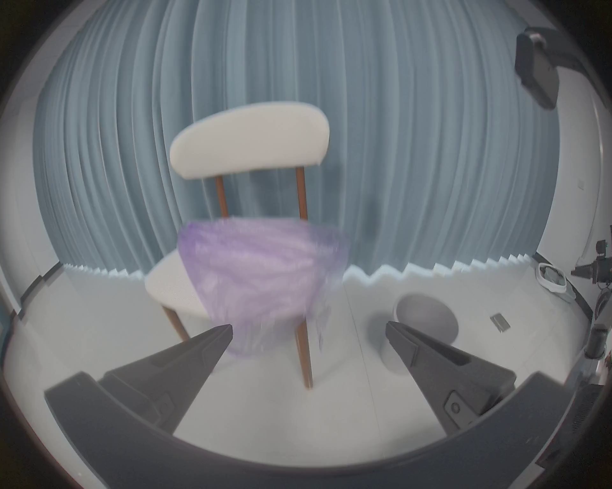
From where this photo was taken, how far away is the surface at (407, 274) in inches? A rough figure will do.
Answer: 36
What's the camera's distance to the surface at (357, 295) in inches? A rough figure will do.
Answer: 32
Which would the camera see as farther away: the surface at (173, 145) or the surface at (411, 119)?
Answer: surface at (411, 119)
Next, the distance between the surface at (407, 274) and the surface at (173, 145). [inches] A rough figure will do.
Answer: 50
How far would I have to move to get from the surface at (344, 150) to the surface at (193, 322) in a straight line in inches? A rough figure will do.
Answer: 40
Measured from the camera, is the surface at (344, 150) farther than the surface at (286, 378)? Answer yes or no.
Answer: Yes
